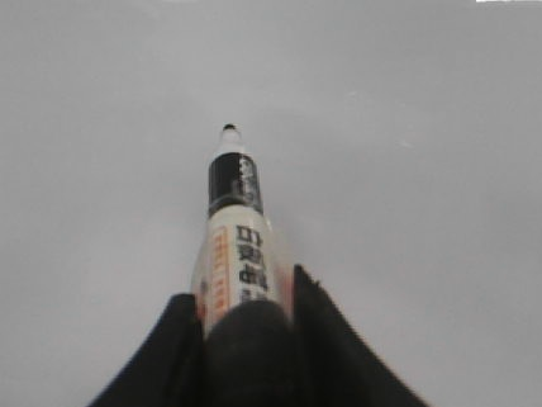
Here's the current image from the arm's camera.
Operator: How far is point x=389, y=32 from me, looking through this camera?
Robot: 24.3 cm
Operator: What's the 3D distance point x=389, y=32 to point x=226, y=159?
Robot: 9.7 cm
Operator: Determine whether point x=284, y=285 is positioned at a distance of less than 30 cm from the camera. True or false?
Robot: True
